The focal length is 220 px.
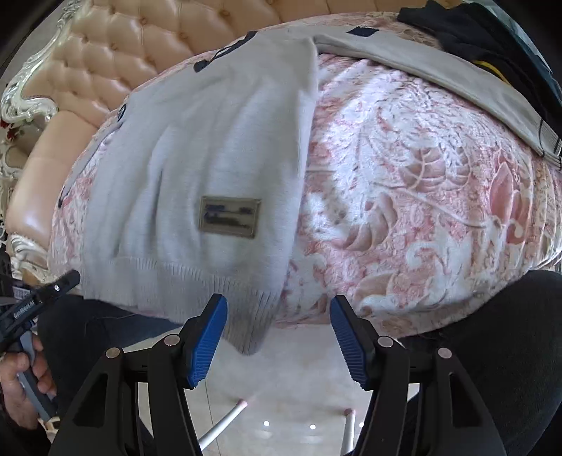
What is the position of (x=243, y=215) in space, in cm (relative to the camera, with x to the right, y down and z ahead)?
(-2.1, -1.6, 12.7)

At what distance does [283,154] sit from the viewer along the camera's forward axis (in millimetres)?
122

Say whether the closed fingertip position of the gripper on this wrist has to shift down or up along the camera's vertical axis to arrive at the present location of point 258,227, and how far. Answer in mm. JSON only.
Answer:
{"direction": "up", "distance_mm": 45}

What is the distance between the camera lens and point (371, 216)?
11.5cm

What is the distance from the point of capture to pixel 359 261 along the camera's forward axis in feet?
0.377

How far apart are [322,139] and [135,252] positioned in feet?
0.571

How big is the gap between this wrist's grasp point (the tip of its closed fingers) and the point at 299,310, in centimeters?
1.3

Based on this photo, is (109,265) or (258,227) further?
(109,265)

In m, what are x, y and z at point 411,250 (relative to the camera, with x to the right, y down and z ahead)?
(0.075, 0.005, 0.105)

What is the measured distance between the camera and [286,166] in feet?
0.394

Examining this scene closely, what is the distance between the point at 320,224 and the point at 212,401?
0.985 meters

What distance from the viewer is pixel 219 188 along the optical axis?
0.444 feet

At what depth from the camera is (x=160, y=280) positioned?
14.8 cm

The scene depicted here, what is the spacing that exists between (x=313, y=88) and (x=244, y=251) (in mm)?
125

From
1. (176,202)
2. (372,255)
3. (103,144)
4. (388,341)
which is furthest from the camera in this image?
(103,144)

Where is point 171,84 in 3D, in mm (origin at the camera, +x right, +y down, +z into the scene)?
(-173, -256, 248)

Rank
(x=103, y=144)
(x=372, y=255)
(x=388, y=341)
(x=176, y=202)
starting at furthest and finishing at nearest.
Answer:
(x=103, y=144) > (x=176, y=202) > (x=372, y=255) > (x=388, y=341)

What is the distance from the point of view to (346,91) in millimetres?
124

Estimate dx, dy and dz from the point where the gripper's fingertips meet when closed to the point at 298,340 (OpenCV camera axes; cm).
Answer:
(7.2, 31.6, 59.0)

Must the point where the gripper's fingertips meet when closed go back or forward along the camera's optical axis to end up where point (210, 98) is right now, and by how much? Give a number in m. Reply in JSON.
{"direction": "forward", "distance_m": 0.046}

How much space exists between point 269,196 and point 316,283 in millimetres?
56

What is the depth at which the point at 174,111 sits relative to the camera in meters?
0.204

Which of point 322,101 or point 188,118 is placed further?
point 188,118

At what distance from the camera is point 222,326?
10.3 centimetres

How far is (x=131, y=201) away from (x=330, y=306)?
0.673 feet

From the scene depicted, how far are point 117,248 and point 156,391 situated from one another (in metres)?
0.184

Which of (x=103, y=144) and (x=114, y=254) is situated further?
(x=103, y=144)
